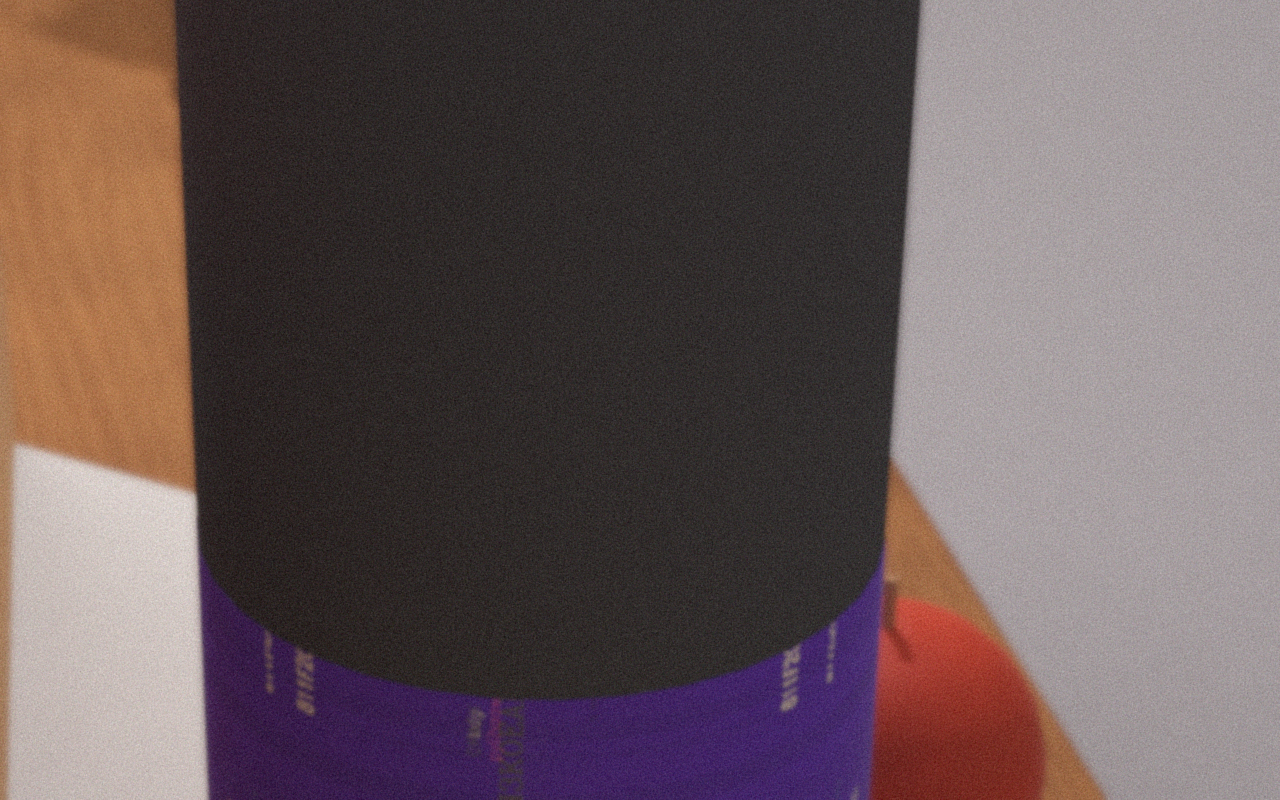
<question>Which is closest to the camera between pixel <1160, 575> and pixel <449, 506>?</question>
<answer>pixel <449, 506></answer>
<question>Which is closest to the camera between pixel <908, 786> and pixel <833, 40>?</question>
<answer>pixel <833, 40></answer>
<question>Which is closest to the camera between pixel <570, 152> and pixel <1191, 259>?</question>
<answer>pixel <570, 152></answer>
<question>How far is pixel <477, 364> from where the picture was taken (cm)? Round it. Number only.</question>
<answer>37</answer>
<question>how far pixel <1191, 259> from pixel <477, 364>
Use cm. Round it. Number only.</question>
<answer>219</answer>
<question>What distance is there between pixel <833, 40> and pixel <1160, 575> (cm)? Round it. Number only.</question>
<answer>177</answer>
